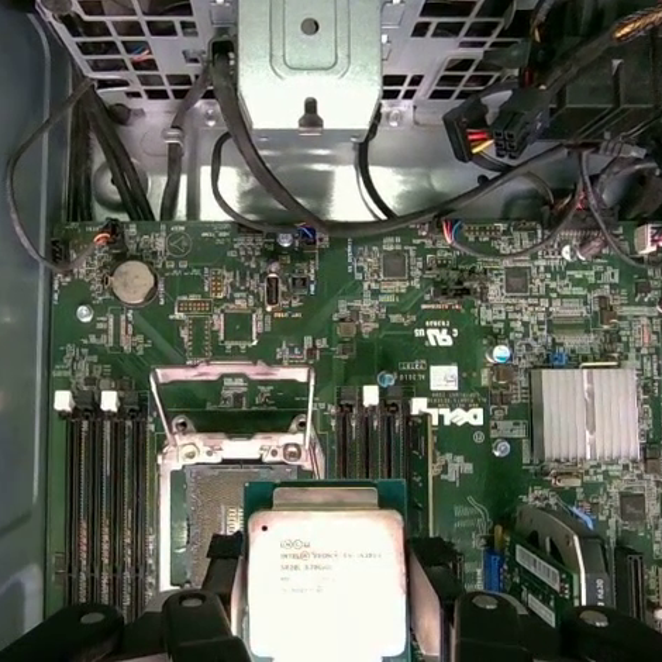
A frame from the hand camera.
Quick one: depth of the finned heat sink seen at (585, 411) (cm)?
24.8 cm.
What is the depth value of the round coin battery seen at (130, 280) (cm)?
25.8 cm.
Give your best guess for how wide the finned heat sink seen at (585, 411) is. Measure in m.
0.048 m.
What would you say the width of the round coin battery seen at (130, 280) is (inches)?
0.9 in.
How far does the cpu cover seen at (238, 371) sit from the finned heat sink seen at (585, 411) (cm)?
15.8 cm.
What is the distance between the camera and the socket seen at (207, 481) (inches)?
10.0 in.
